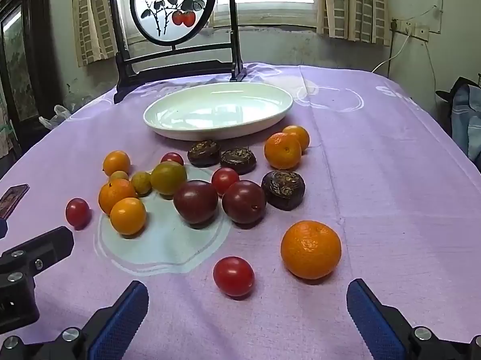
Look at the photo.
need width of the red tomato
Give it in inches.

1.1 inches

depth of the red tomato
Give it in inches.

6.6 inches

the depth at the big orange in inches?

6.6 inches

